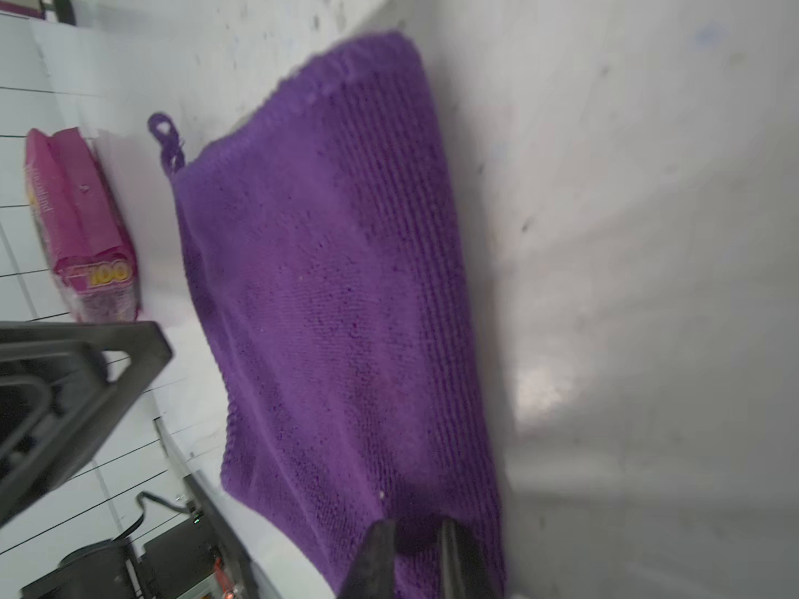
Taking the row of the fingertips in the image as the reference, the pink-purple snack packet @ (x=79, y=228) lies above it.
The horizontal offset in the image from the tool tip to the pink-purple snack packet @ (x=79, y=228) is 0.297 m left.
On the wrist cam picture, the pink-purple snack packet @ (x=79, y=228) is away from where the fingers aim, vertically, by 0.019 m up.
